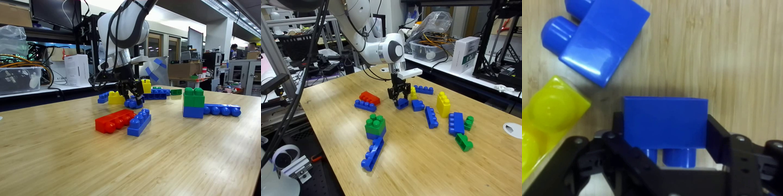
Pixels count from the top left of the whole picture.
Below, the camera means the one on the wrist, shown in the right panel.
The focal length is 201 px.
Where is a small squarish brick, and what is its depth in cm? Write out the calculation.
Position in the image: (665, 123)
Endpoints: (623, 131), (706, 133)
Size in pixels = √((706 − 623)² + (133 − 131)²) = 83 px
Physical size ≈ 6.0 cm
Distance = focal length × physical size / size in pixels = 201 × 6.0 / 83 = 14.5 cm
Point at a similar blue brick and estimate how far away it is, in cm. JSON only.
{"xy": [600, 41], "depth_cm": 13.7}
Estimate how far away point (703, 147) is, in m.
0.144
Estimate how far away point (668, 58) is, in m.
0.177
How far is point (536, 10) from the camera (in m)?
0.159
